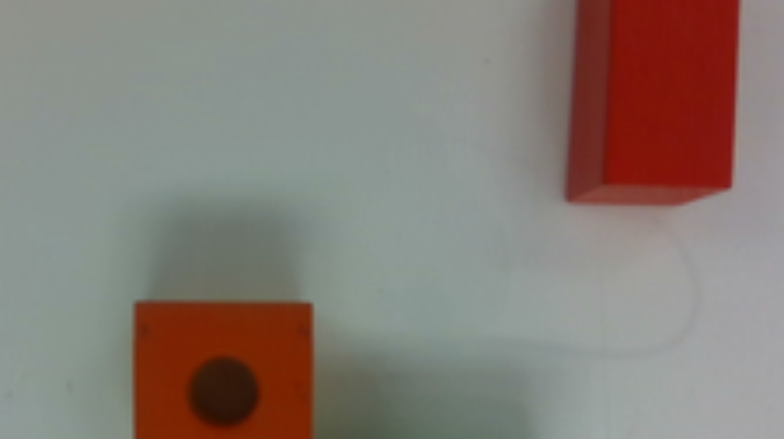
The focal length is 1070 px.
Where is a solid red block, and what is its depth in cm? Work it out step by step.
Position in the image: (653, 137)
Endpoints: (577, 70), (737, 77)
Apparent size = √((737 − 577)² + (77 − 70)²) = 160 px
Actual size ≈ 3.5 cm
Distance from the camera = focal length × actual size / apparent size = 1070 × 3.5 / 160 = 23.4 cm
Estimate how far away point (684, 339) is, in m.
0.260
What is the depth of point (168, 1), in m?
0.260
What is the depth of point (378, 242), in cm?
26.0
